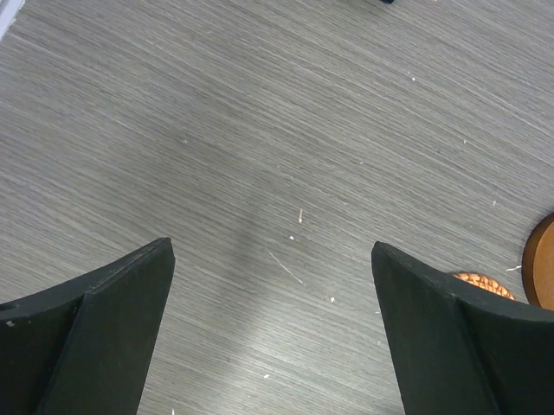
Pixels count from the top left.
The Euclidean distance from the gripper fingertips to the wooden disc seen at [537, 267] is 9 in.
